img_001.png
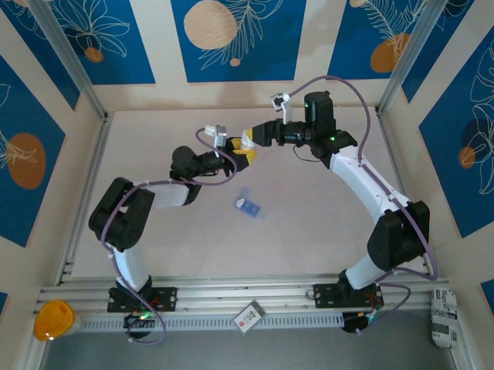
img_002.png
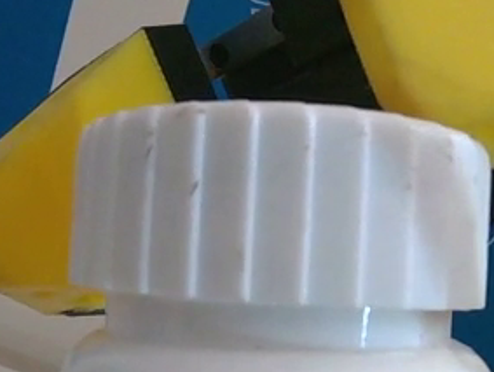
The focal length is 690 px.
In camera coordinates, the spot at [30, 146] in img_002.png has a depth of 0.111 meters.
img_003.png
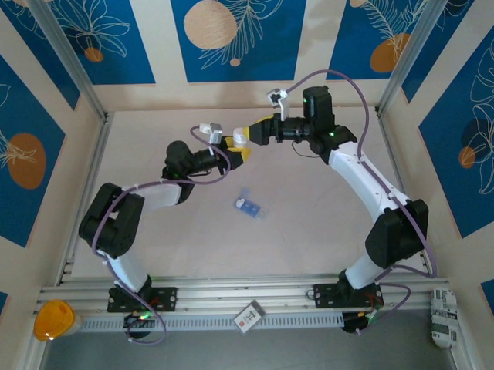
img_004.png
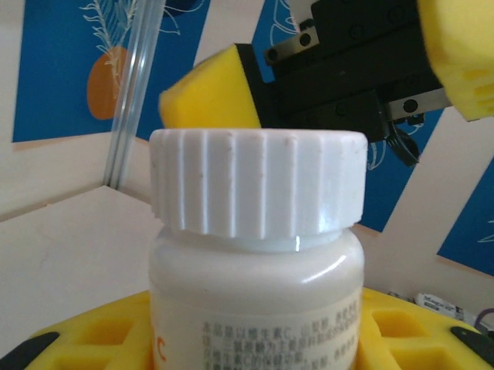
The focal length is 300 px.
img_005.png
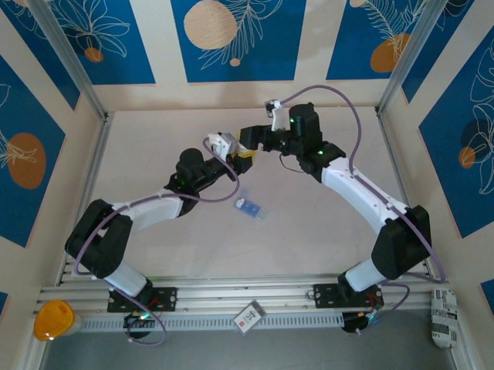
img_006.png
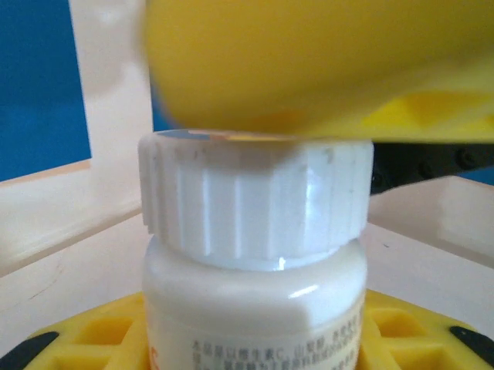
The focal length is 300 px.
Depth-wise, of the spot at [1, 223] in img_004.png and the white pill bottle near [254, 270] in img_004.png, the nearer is the white pill bottle near [254, 270] in img_004.png.
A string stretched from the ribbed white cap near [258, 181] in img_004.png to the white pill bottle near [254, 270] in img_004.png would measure 0.015 meters.
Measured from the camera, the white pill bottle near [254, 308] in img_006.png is 0.048 meters away.
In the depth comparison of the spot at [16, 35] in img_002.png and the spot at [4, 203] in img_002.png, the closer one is the spot at [4, 203] in img_002.png.
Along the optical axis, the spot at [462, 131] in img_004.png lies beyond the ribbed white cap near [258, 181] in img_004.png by 0.546 meters.
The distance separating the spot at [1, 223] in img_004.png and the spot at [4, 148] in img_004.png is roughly 0.122 meters.
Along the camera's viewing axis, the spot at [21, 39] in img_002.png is 0.701 meters out.
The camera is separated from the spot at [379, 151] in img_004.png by 0.633 meters.
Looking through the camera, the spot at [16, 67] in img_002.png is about 0.704 meters away.
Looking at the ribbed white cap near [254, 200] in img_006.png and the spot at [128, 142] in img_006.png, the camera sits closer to the ribbed white cap near [254, 200] in img_006.png.
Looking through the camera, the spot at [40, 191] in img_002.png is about 0.109 meters away.
